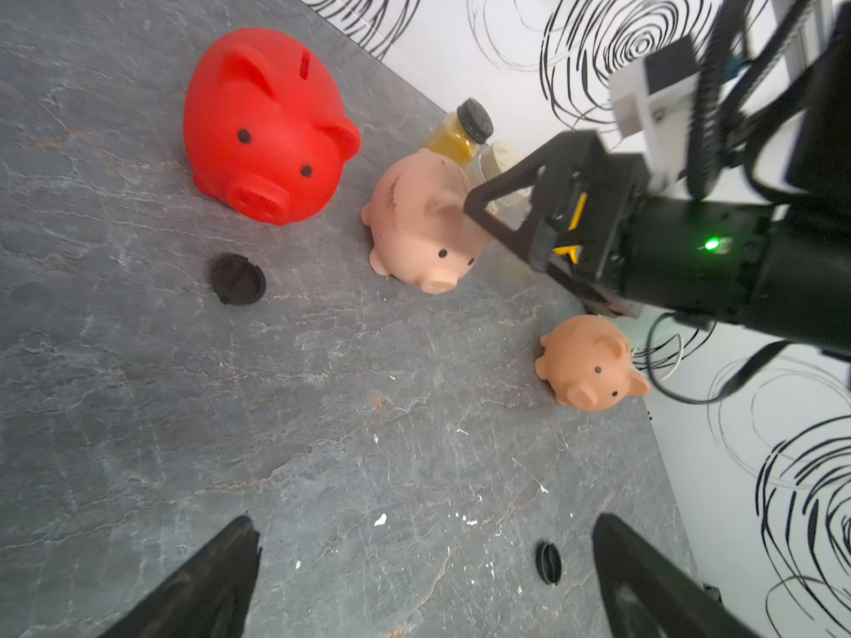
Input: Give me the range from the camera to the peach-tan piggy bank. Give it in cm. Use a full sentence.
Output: From where the picture was taken, the peach-tan piggy bank is about 42.1 centimetres away.
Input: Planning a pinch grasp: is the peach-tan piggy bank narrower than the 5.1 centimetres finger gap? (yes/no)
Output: no
